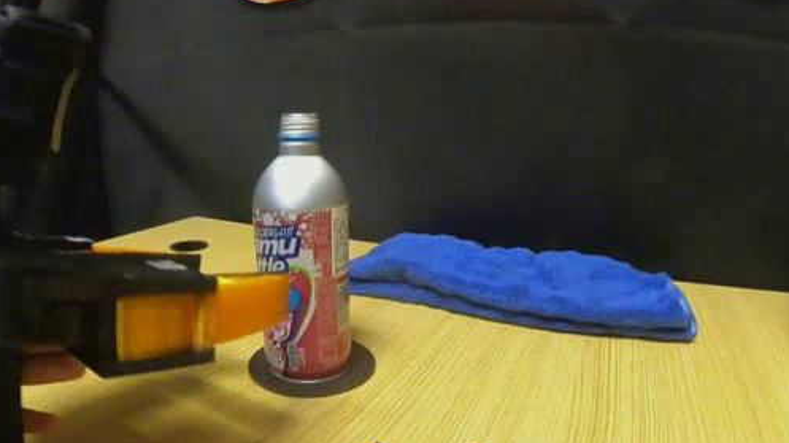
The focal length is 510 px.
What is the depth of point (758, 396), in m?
0.30
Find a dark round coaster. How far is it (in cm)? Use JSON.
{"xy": [356, 373], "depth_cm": 36.0}
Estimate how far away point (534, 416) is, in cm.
30.5
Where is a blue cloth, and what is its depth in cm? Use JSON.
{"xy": [588, 294], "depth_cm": 46.5}
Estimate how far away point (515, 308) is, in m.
0.46
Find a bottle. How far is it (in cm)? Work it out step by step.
Pixel: (299, 194)
Opposite edges: (257, 248), (346, 245)
Apparent span = sqrt((346 - 257)^2 + (248 - 245)^2) = 89 px
Real span: about 5.8 cm
Depth = focal length * real span / apparent span = 510 * 5.8 / 89 = 33.2 cm
